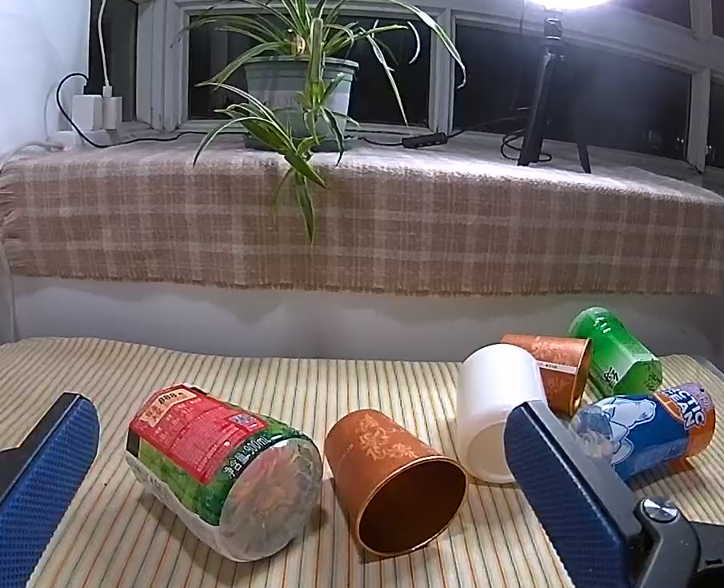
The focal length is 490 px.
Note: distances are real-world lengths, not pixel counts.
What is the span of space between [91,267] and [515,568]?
1.627 feet

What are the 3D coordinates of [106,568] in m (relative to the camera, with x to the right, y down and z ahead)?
(-0.140, 0.163, 0.225)

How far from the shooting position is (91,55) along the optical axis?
0.671 meters

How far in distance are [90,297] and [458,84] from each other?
1.033 metres

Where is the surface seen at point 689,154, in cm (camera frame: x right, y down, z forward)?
(108.6, -42.4, 130.0)

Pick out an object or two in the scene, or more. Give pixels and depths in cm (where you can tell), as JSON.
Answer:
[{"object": "copper cup", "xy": [392, 489]}, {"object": "potted plant", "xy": [299, 93]}, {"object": "red-labelled bottle", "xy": [228, 467], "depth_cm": 22.6}, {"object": "white cup", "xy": [498, 409]}]

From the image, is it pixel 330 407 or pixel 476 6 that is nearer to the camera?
pixel 330 407

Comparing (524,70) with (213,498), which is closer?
(213,498)

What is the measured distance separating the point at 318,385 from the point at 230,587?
234 millimetres

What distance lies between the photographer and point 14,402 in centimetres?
34.9

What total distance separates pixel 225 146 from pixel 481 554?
0.521 meters

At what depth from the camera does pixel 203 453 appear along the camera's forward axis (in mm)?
236

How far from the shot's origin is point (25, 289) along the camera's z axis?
487 mm

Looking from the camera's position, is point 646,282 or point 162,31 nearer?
point 646,282

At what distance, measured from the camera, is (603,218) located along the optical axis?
0.511 m

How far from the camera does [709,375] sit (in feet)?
1.579

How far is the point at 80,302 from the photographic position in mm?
500

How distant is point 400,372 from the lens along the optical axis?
484mm
